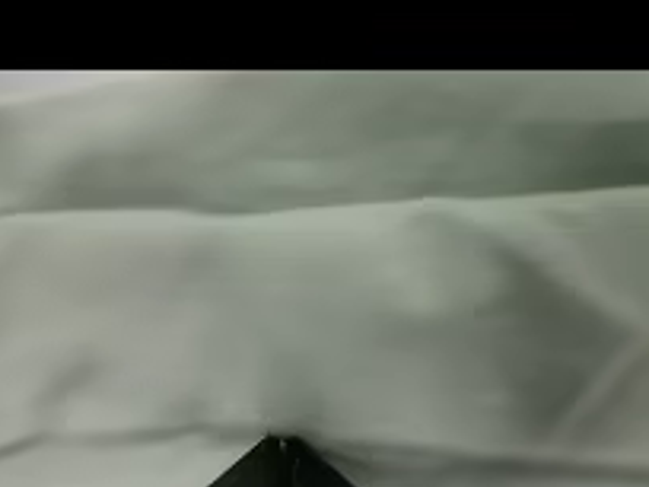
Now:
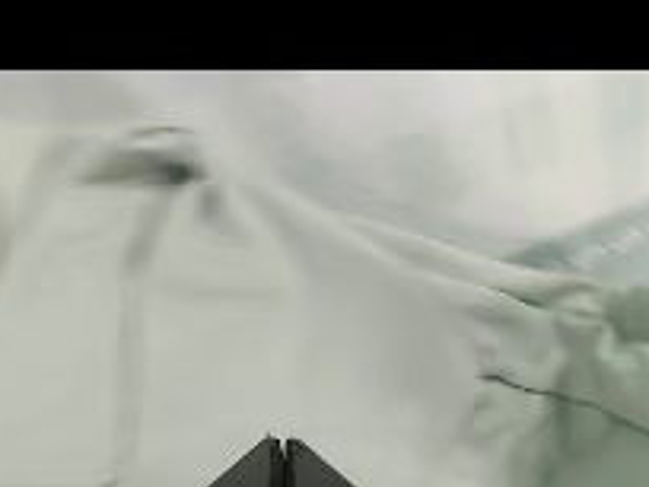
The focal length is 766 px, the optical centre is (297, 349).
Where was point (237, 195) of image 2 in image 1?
out of view
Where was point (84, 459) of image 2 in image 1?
out of view
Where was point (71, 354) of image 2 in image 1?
out of view
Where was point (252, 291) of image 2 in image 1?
out of view
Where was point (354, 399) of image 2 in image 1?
out of view
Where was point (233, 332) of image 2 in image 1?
out of view
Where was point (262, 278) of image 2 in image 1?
out of view
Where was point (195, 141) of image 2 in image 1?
out of view
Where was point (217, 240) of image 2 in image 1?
out of view
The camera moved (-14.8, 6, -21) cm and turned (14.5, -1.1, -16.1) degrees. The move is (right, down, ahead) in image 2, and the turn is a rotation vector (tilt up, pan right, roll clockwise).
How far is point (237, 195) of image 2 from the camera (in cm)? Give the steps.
Same point in image 1: out of view, so can't triangulate
Depth by eye: about 34.9 cm
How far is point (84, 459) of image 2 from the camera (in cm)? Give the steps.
Same point in image 1: out of view, so can't triangulate
Depth by eye: about 33.6 cm
